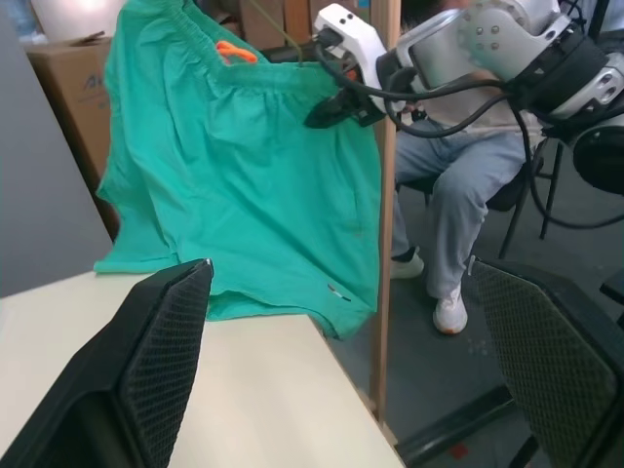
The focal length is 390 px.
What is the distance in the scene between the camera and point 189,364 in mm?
85

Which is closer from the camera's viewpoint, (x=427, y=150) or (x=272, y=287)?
(x=272, y=287)

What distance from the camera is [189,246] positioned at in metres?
0.426

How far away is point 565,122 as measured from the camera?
29.7 centimetres

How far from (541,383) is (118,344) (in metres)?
0.078

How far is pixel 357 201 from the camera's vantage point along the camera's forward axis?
1.389 ft

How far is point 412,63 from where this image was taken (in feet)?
1.038

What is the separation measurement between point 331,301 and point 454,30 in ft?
0.876

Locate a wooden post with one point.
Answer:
(388, 244)

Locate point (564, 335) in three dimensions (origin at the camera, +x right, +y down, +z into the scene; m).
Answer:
(0.044, 0.017, 0.066)

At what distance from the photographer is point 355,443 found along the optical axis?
0.835 ft

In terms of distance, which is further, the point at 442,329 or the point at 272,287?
the point at 442,329

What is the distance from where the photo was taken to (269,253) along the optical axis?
426 millimetres

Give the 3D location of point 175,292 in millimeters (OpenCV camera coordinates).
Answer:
(-28, 11, 77)

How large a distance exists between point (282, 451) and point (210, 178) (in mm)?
305

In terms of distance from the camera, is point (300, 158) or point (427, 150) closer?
point (300, 158)

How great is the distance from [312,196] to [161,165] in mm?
174

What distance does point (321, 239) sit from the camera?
44.2 cm
